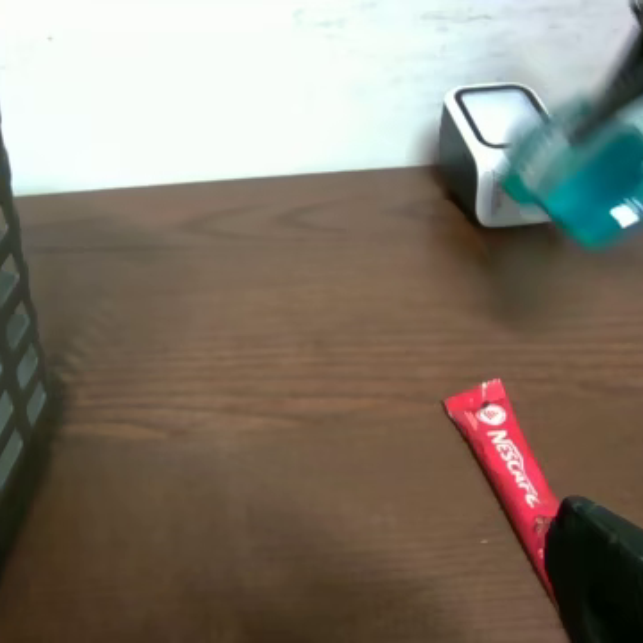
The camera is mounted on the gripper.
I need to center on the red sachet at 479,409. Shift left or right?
right
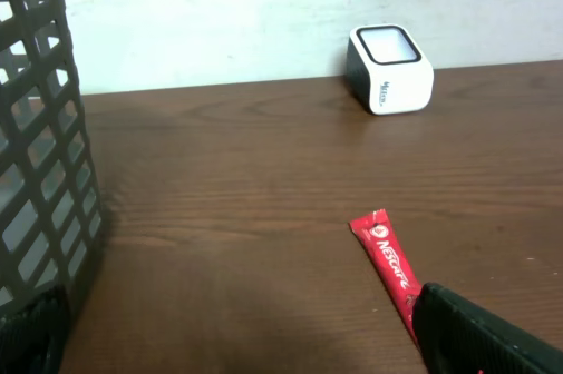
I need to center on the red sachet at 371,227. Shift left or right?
right
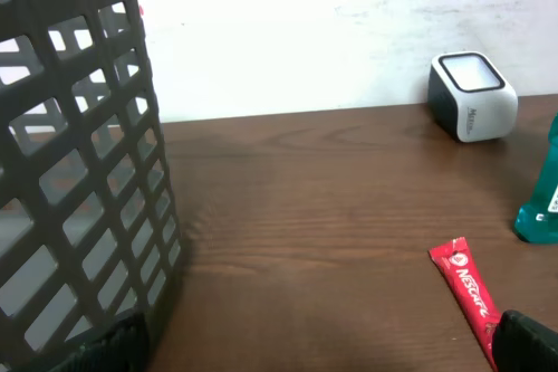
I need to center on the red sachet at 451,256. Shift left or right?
right
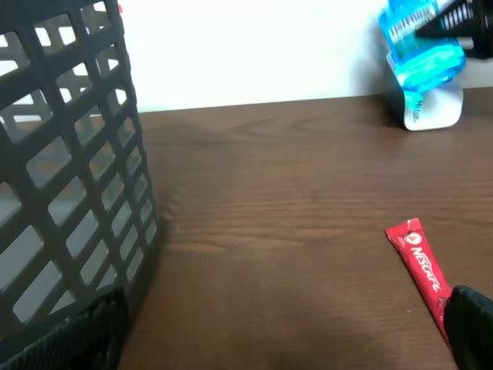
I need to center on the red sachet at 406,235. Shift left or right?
right
